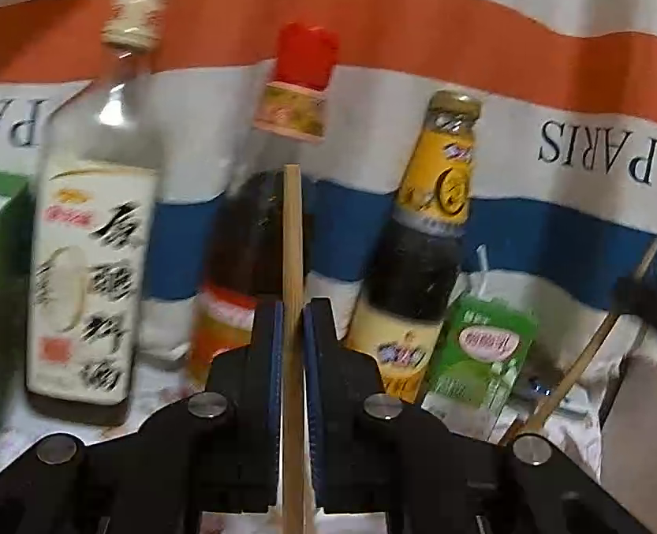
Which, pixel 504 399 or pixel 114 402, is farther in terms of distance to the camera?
pixel 504 399

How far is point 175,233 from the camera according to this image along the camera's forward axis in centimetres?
27.5

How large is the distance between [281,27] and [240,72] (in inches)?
1.52

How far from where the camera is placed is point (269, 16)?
25.2cm

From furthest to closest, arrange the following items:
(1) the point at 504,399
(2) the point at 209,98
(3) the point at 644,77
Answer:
(1) the point at 504,399, (3) the point at 644,77, (2) the point at 209,98

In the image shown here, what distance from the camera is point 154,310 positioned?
11.54 inches

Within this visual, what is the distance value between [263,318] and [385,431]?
4.6 cm

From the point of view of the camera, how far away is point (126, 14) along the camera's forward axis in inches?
7.96

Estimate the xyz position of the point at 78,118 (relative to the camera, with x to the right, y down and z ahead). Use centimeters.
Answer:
(-12.5, -7.1, 21.0)

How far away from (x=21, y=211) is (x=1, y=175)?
54 mm

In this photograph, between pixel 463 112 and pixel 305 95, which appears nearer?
pixel 305 95

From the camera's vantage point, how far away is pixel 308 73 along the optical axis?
254 millimetres

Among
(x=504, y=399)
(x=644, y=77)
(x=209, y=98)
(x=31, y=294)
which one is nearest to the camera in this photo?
(x=31, y=294)

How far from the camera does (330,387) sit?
0.094m

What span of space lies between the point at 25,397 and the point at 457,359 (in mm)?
305

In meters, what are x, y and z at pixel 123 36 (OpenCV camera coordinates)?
(-0.103, -0.113, 0.207)

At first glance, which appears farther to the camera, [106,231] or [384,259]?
[384,259]

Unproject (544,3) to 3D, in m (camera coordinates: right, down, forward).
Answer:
(0.178, -0.199, 0.315)

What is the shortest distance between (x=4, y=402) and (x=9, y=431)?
0.019 metres

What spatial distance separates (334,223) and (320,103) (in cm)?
8.5

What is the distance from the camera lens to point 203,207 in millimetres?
275

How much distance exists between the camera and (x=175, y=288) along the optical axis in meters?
0.289

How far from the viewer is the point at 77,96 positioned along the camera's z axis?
213 mm
